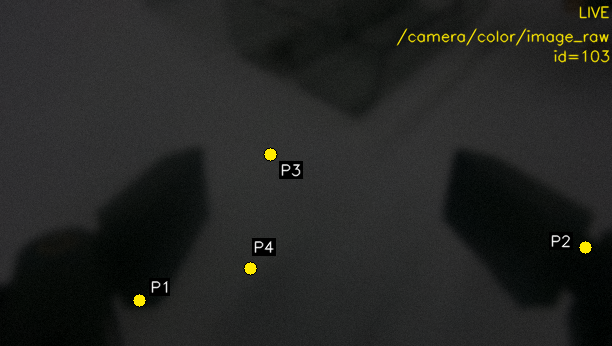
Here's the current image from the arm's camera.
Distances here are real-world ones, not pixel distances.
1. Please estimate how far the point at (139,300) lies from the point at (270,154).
102mm.
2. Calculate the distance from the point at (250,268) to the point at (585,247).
100mm.
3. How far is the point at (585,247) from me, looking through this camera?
64mm.
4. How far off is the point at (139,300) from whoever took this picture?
72mm.
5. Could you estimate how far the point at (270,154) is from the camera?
164mm.
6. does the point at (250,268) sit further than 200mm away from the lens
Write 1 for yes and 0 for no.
0
